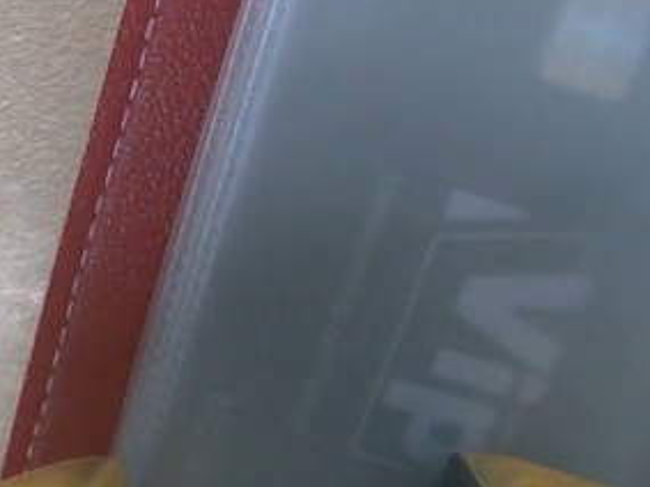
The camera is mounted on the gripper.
(1) Let me know the depth of the spot at (488, 33). [cm] Number only.
Solution: 8.1
(2) What's the camera's distance to the spot at (136, 113) in cm? Number only.
Solution: 9.0
(3) So how far away from us is the spot at (97, 203) in this picture in cm? Number only.
Solution: 9.3
(4) Need depth of the spot at (113, 60) from the camera. [cm] Number only.
Solution: 9.0
(5) How far is the spot at (109, 168) from where the picture was taken in cm? Number only.
Solution: 9.2
